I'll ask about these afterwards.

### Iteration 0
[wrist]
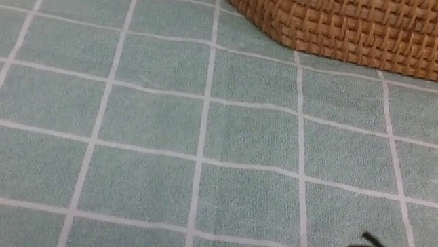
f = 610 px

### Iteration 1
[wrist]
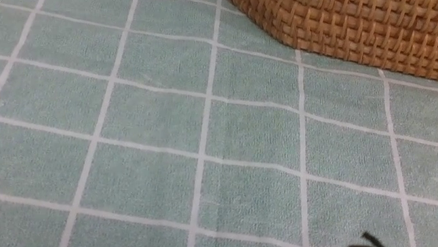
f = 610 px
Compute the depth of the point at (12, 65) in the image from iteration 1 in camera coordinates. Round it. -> 0.28 m
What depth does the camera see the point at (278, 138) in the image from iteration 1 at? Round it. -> 0.29 m
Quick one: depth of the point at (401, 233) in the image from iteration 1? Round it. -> 0.26 m
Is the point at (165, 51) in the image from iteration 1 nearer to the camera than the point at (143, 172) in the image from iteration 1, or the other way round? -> The point at (143, 172) in the image from iteration 1
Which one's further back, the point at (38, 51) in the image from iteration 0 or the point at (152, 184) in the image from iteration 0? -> The point at (38, 51) in the image from iteration 0
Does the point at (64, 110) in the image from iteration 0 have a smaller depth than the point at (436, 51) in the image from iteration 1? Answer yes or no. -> Yes
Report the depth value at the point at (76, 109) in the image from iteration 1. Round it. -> 0.27 m
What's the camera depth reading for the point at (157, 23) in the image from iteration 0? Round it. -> 0.33 m
